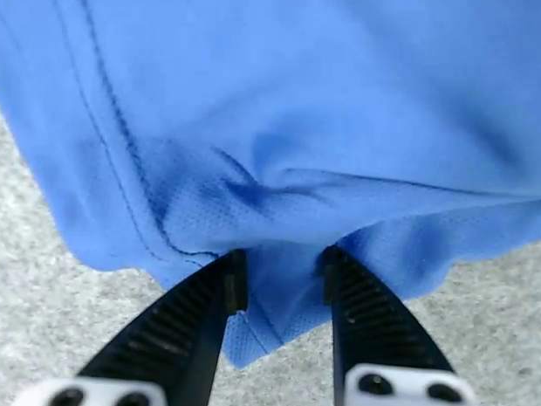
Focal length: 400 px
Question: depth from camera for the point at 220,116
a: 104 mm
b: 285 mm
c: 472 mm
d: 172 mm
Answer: a

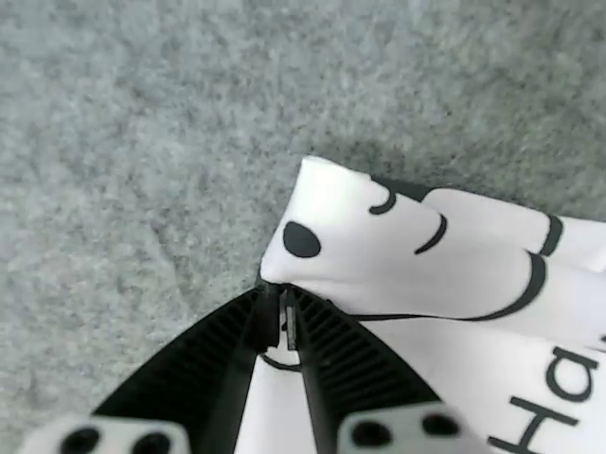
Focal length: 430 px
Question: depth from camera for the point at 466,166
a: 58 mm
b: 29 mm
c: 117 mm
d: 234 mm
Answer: c

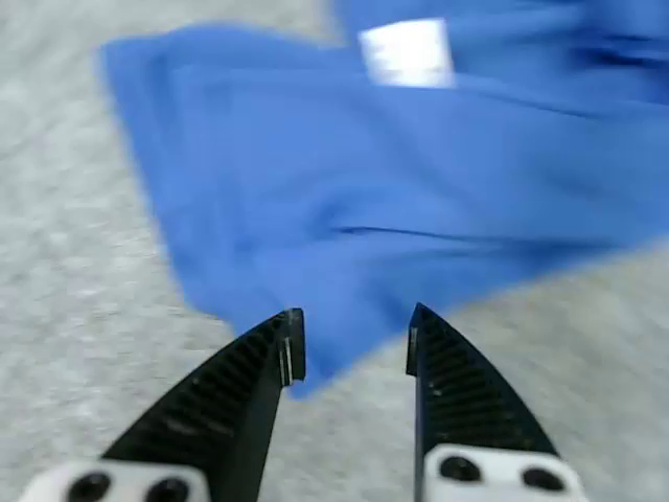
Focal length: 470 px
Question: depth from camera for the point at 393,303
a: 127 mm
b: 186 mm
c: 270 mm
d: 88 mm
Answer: b

